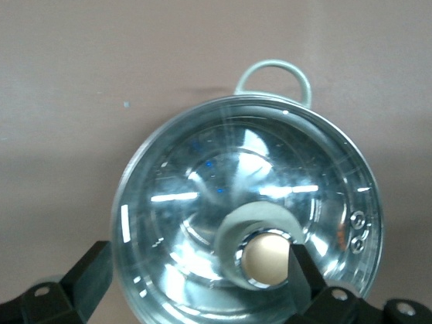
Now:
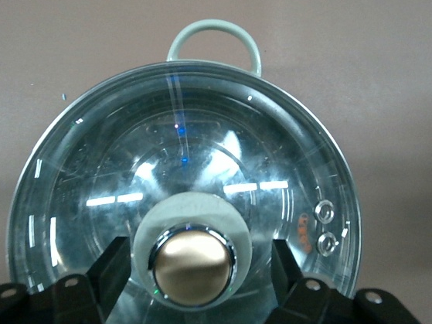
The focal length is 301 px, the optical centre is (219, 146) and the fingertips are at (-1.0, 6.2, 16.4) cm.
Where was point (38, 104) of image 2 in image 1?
[105, 110]
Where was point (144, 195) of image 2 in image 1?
[197, 194]
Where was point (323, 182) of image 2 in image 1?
[350, 188]
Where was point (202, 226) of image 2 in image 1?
[271, 229]
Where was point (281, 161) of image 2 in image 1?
[313, 169]
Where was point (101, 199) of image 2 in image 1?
[163, 197]
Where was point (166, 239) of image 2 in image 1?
[250, 238]
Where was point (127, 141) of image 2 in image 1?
[185, 149]
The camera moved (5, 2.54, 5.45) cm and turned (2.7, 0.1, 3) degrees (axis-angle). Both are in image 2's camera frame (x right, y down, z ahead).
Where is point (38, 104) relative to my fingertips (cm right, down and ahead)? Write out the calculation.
Same point in image 1: (105, 110)
Lens distortion: small
Without the rotation = (105, 110) rotated by (-2.7, -0.1, -3) degrees = (104, 130)
Shift in x = 104 - 38 = 66 px
Pixels from centre = 104 - 219 = -115 px
Depth = (focal length · move right - pixels from centre · move ahead) / shift = (301 · 5 - (-115) · 5.45) / 66 = (1505 - (-626.75)) / 66 = 2131.75 / 66 = 32.3 cm
Right of the camera ≈ -19.7 cm
Down from the camera ≈ -4.5 cm
From the fingertips = (right, down, depth) - fingertips = (-19.7, -4.5, 32.3) - (-1.0, 6.2, 16.4) = (-18.7, -10.7, 15.9) cm
Between the fingers? no
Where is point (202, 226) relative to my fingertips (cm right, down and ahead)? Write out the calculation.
Same point in image 1: (271, 229)
Lens distortion: small
Without the rotation = (271, 229) rotated by (-2.7, -0.1, -3) degrees = (276, 242)
Shift in x = 276 - 202 = 74 px
Pixels from centre = 276 - 219 = 57 px
Depth = (focal length · move right - pixels from centre · move ahead) / shift = (301 · 5 - 57 · 5.45) / 74 = (1505 - 310.65) / 74 = 1194.35 / 74 = 16.1 cm
Right of the camera = (x - centre x) · depth / focal length = (202 - 219) · 16.1 / 301 = -0.9 cm
Down from the camera = (y - centre y) · depth / focal length = (226 - 146) · 16.1 / 301 = 4.3 cm
From the fingertips = (right, down, depth) - fingertips = (-0.9, 4.3, 16.1) - (-1.0, 6.2, 16.4) = (0.1, -1.9, -0.3) cm
Between the fingers? no
